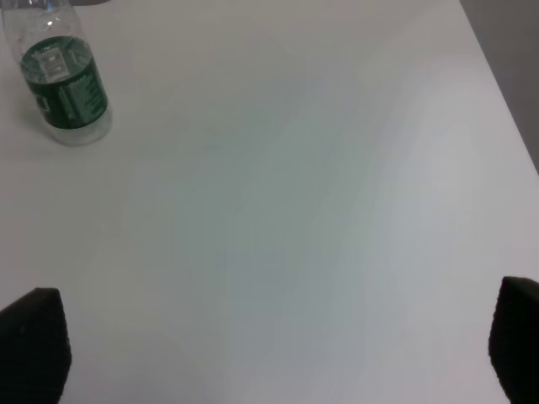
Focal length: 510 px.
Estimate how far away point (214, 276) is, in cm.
37.8
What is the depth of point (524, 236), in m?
0.422
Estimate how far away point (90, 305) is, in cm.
35.6
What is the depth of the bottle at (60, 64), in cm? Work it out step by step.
Real size: about 5.2 cm
Opposite edges: (24, 79), (92, 53)
Size in the image = sqrt((92 - 24)^2 + (79 - 53)^2) = 73 px
Distance = focal length * real size / size in the image = 510 * 5.2 / 73 = 36.3 cm
